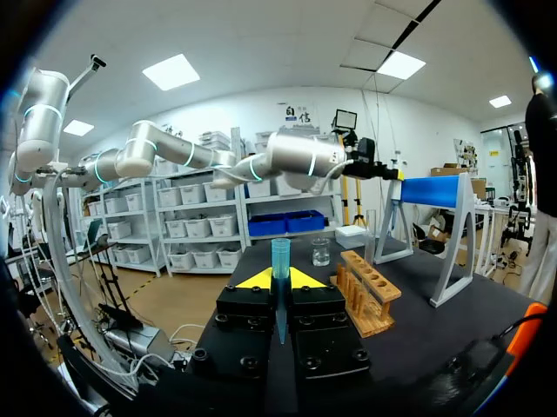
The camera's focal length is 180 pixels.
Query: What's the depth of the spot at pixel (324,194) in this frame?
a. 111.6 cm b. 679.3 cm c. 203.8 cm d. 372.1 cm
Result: c
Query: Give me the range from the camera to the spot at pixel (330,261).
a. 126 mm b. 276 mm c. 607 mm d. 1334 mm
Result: c
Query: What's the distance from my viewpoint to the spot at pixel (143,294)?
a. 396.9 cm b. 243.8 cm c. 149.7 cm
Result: c
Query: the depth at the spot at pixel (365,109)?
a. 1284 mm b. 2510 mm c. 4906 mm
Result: b
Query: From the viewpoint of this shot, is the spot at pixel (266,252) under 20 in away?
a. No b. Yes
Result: a
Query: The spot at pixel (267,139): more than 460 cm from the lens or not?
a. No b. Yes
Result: a
